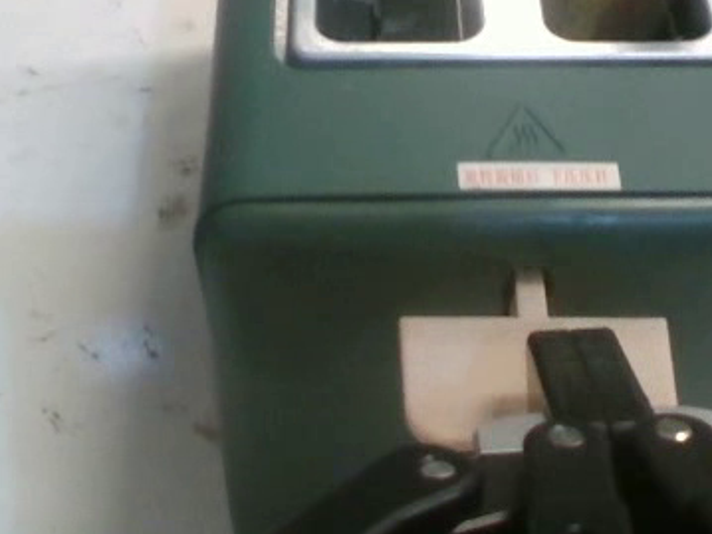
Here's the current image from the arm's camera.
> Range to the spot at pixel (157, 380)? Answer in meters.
approx. 0.373 m
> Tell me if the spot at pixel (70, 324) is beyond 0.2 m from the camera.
yes
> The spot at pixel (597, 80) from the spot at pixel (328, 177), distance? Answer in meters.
approx. 0.059 m
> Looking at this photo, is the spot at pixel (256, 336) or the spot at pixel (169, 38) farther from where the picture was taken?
the spot at pixel (169, 38)
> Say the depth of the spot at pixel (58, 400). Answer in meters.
approx. 0.368 m
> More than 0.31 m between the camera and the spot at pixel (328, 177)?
no
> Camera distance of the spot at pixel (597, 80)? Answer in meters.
approx. 0.237 m
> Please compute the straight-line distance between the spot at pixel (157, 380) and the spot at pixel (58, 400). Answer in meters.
approx. 0.030 m
